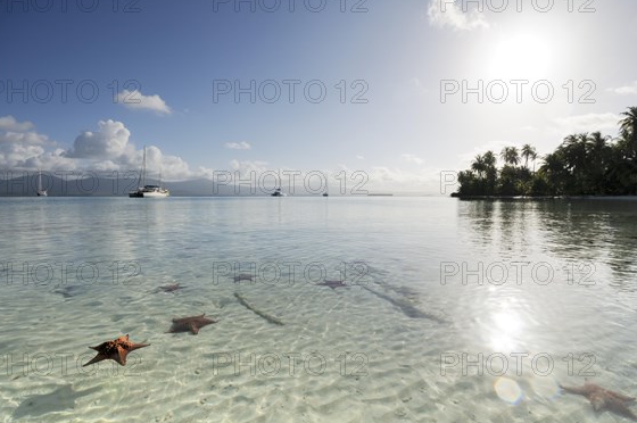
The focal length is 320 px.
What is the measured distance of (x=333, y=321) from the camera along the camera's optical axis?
765 centimetres

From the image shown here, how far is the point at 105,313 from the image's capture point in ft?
27.0

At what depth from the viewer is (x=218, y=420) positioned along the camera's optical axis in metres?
4.36

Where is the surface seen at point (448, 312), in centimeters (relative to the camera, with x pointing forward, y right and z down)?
(811, 331, 256)

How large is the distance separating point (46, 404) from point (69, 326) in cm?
317

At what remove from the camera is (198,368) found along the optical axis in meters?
5.59

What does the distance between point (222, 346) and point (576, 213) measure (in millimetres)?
51550

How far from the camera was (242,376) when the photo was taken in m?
5.37

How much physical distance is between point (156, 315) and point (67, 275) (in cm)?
659

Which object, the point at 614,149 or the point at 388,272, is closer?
the point at 388,272

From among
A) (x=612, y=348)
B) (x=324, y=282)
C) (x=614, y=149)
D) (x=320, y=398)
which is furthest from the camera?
(x=614, y=149)

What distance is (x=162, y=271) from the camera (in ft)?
41.8

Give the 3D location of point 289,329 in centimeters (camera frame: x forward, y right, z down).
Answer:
(723, -65, 265)

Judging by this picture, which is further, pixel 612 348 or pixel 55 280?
pixel 55 280

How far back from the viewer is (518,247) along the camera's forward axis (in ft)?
57.7

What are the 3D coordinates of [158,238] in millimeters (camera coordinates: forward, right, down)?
(22447, -11008, 1872)

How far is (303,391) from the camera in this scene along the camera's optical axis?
16.3 ft

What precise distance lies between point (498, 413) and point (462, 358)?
57.4 inches

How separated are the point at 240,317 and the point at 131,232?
2221cm

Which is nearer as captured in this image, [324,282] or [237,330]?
[237,330]

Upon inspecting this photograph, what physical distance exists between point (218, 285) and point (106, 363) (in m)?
4.91

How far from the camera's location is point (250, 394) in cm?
491

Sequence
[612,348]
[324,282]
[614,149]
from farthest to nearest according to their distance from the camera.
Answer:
[614,149] → [324,282] → [612,348]
